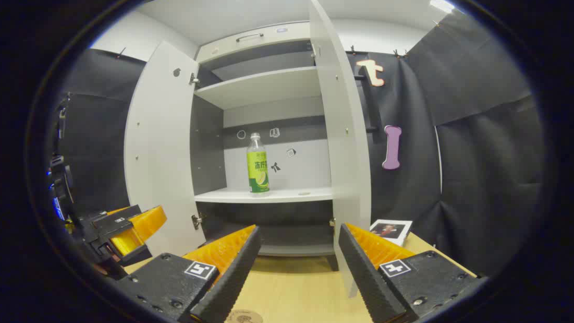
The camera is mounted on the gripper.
| range to the spot at x=212, y=134 | 691 mm. |
| depth of the spot at x=373, y=240 | 101 mm. |
| camera-to-spot at x=246, y=55 distance | 521 mm. |
| the spot at x=255, y=276 camera depth | 458 mm. |
| camera range to the spot at x=326, y=152 | 716 mm. |
| the spot at x=200, y=149 z-depth | 592 mm. |
| distance camera to the spot at x=243, y=92 | 616 mm. |
